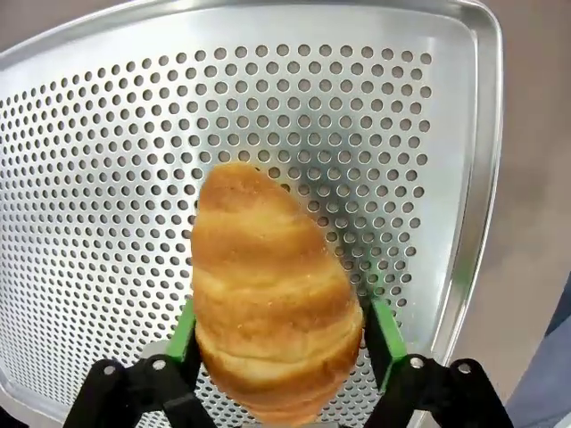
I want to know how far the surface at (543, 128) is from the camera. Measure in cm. 11.4 cm
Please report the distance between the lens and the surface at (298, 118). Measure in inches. 4.8 in
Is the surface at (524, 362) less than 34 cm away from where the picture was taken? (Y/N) Y
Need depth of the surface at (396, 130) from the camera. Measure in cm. 12.2 cm
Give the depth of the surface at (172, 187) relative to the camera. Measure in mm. 137 mm
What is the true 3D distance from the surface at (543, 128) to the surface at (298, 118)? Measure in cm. 11.8 cm
